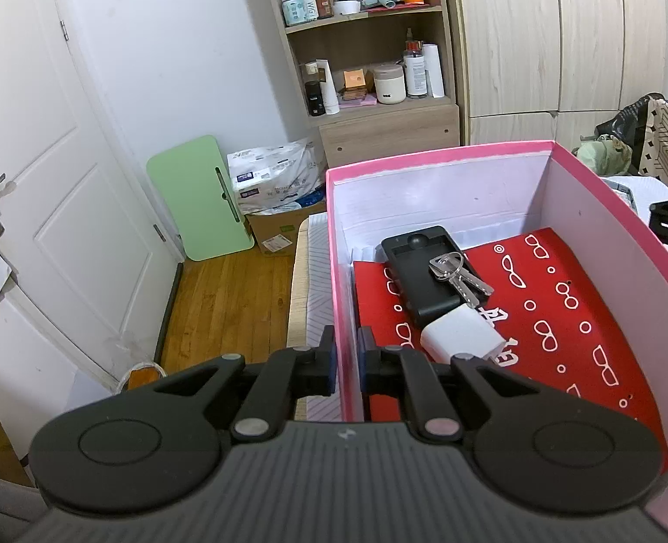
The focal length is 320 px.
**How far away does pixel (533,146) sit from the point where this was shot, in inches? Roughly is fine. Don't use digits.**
nine inches

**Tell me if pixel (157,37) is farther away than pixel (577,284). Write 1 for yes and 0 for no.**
1

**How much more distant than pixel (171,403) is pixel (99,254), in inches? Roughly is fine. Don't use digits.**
thirty-six inches

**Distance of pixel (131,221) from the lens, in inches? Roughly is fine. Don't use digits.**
forty-seven inches

